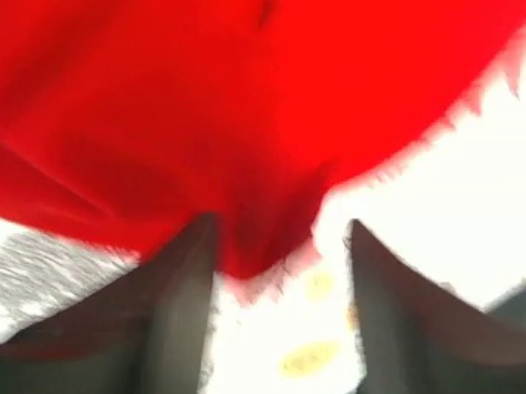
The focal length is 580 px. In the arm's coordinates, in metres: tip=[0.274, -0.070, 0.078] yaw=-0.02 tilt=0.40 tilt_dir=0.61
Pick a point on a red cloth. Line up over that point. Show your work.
Red cloth: at (129, 15)
Where the gripper would land: (233, 132)
Offset right in the picture ≈ -0.025 m
Offset up in the picture ≈ 0.041 m
Picture right, in the arm's axes = (cos(yaw), sin(yaw)) = (cos(-0.02), sin(-0.02)) = (1.000, -0.020)
Picture up, in the arm's axes = (-sin(yaw), cos(yaw)) = (0.020, 1.000)
Move = offset right · picture right + offset up · picture up = -0.025 · (1.000, -0.020) + 0.041 · (0.020, 1.000) = (-0.024, 0.042) m
New position = tip + move = (0.274, -0.070) + (-0.024, 0.042) = (0.250, -0.028) m
Length of the move = √((-0.024)² + 0.042²) = 0.048 m
Lined up already (within 0.02 m)? 0.048 ≥ 0.02, so no
